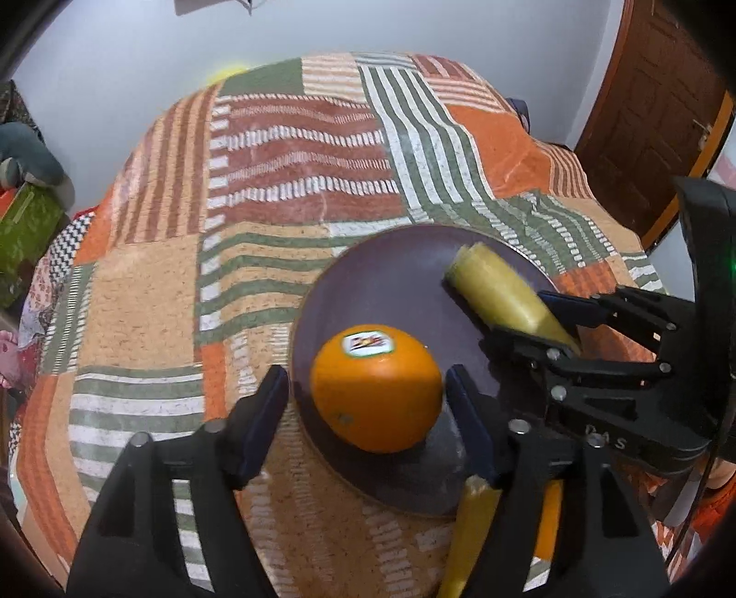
Edge to edge, the stickered orange near [376, 388] spans 0.05 m.
The scene depth at the patchwork cloth near [276, 184] is 0.24 m.
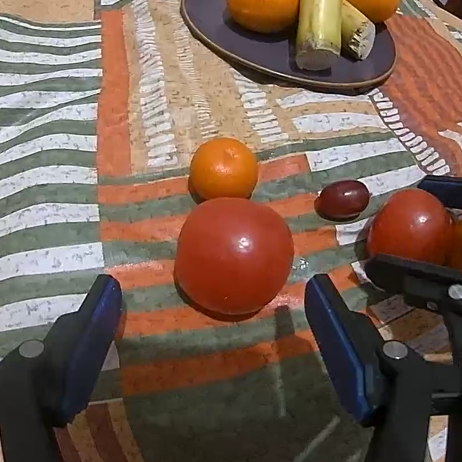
Edge to edge, the dark grape near [343, 201] spans 0.02 m.
The scene depth at the striped patchwork cloth near [17, 110] is 0.20 m.
